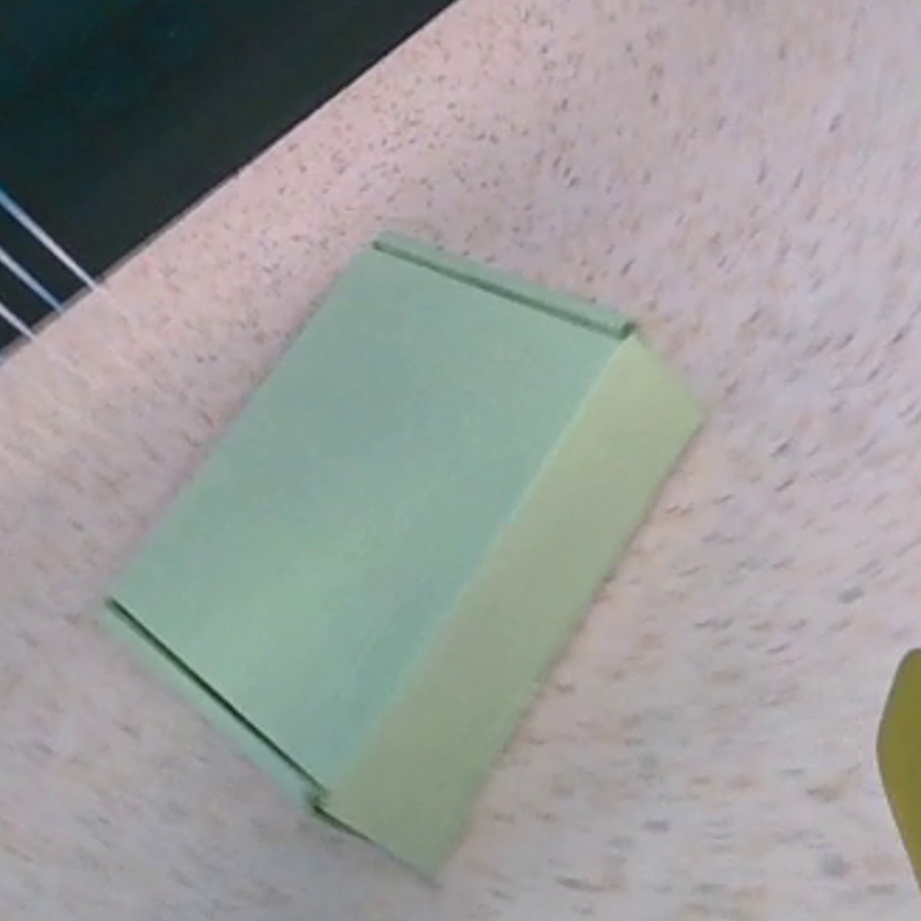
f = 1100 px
**Along the gripper's pointing direction, how far is the fingertip plane from the folded green box near (408, 537)?**
0.165 metres

**The folded green box near (408, 537), left of the hand or right of it?**
Right

